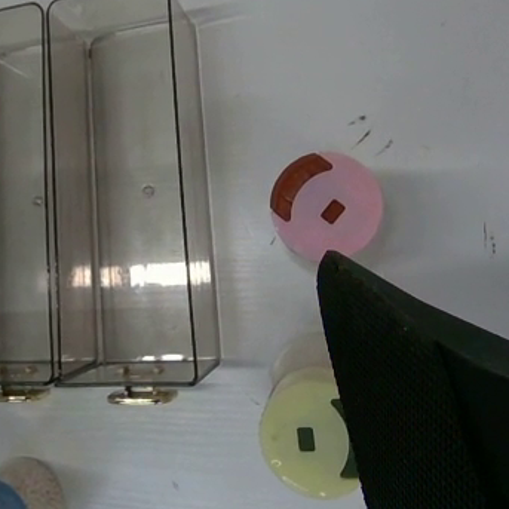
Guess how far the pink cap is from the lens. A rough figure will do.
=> around 0.25 m
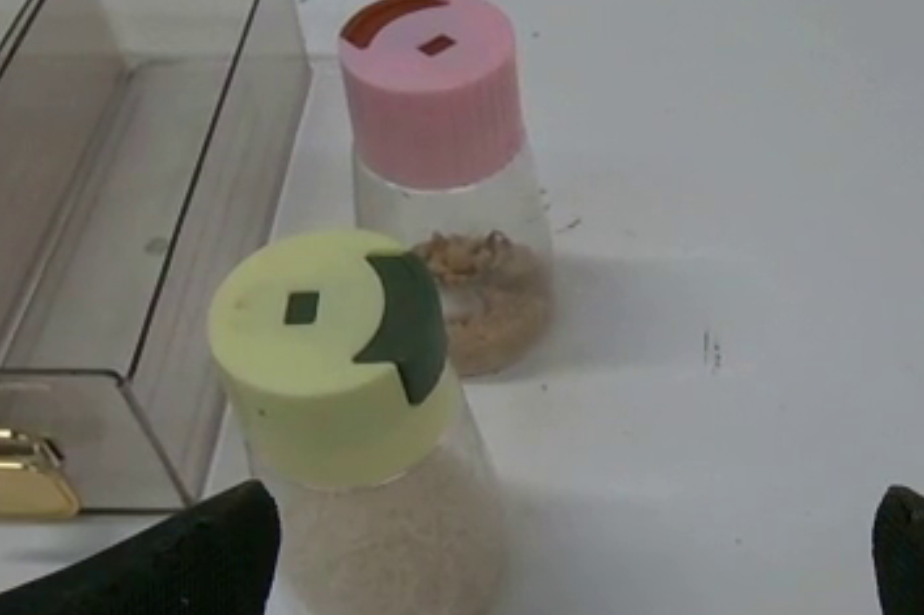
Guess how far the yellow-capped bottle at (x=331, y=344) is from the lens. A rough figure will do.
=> around 0.20 m
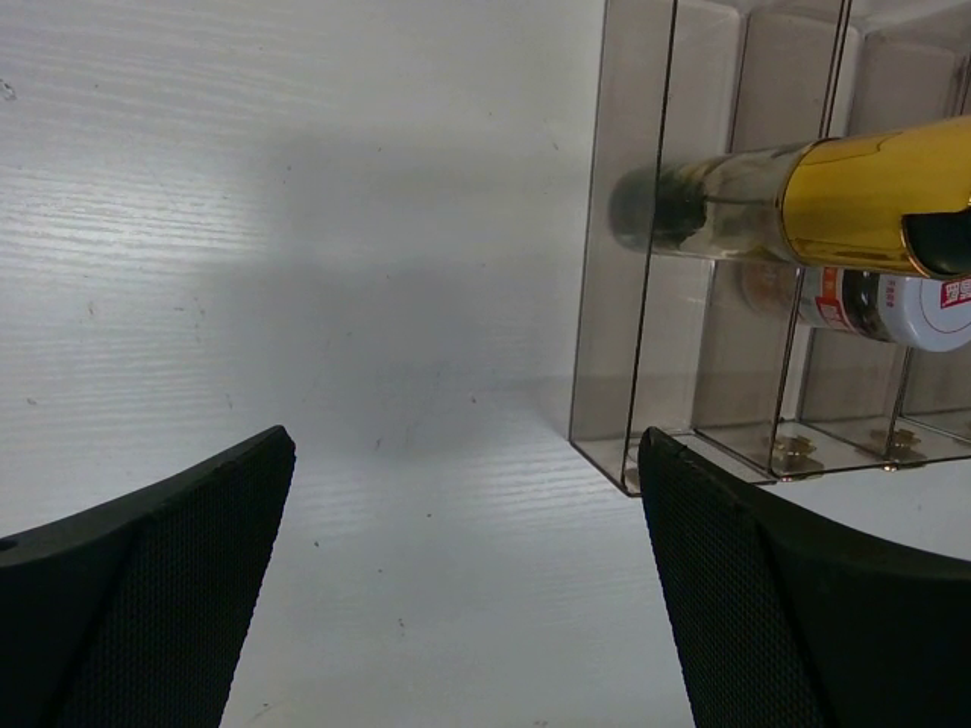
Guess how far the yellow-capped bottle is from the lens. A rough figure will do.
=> around 0.16 m
